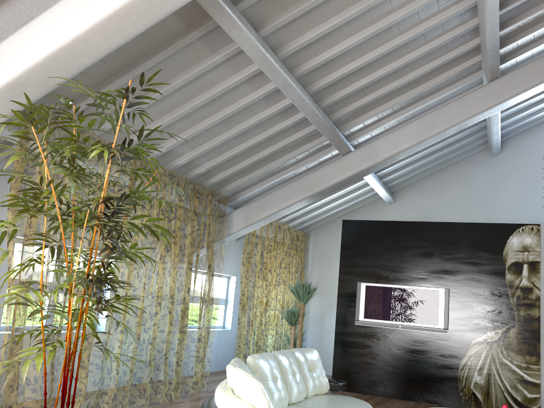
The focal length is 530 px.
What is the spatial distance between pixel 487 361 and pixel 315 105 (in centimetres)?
433

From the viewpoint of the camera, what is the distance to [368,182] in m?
8.39

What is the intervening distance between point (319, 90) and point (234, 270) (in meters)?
4.50

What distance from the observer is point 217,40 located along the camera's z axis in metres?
4.54

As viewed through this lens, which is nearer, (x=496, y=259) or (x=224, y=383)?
(x=224, y=383)

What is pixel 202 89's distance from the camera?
512cm

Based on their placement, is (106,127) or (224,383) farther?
(106,127)

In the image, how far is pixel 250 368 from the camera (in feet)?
12.7

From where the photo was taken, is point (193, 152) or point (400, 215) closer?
point (193, 152)

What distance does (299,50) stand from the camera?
16.7 ft

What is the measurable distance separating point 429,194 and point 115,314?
5973mm

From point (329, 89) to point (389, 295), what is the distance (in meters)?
3.51

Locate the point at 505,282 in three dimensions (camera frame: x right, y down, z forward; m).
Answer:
(3.25, 1.09, 7.43)

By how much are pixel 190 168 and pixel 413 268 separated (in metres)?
3.68

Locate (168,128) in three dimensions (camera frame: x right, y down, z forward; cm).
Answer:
(-107, -78, 554)

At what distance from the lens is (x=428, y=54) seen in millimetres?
5946

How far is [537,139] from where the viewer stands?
30.2 feet

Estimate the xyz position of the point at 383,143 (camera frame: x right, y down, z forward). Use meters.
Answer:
(1.43, -0.78, 6.85)

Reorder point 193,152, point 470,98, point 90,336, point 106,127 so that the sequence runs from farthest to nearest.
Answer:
point 90,336
point 470,98
point 193,152
point 106,127

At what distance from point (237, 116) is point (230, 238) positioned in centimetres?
231

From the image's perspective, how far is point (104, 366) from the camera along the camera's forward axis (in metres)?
7.89

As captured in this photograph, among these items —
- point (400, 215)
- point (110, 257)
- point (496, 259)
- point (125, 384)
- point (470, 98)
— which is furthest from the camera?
point (400, 215)

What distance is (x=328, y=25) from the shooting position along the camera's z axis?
4789 millimetres
